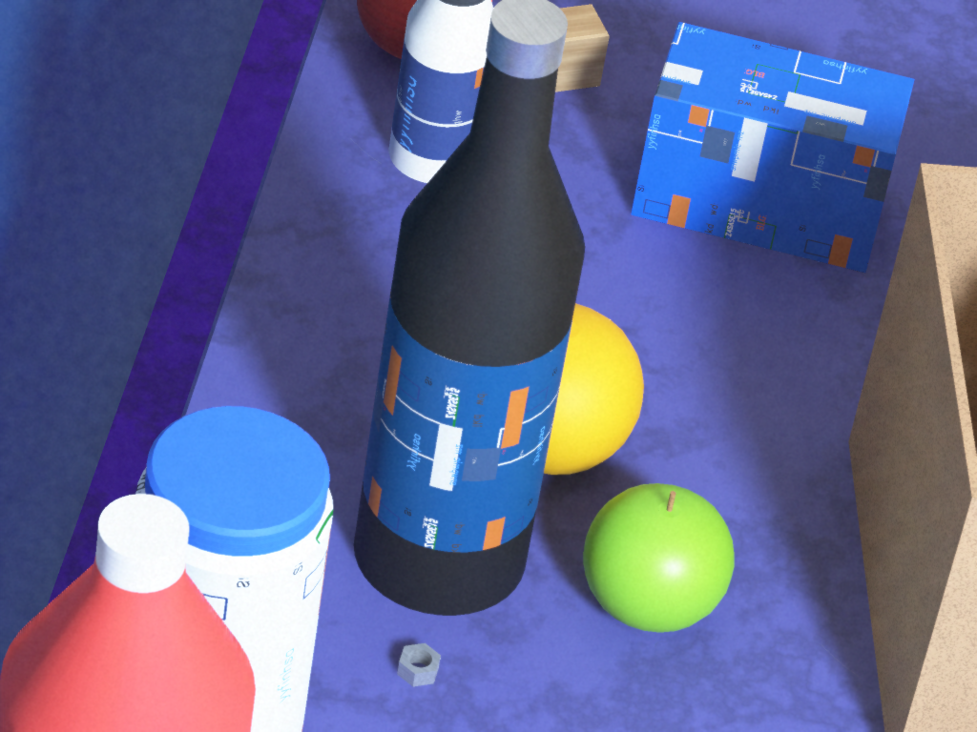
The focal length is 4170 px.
Operator: closer to camera: the box at pixel (771, 146) or the bottle at pixel (475, 342)?
Robot: bottle
Operator: Can you measure the box at pixel (771, 146) to the bottle at pixel (475, 342) in feet? No need to be exact. Digits only.
Robot: 1
Operator: Please report the distance between the lens and the nut at pixel (420, 657). In feet, please. No need to be exact. Digits only.
Robot: 6
Operator: What's the depth to point (965, 124) in feet? No need to be exact. Digits only.
Robot: 7
Operator: Give me the range from the camera to point (710, 205). In feet, please. No need to be exact. Digits only.
Robot: 7
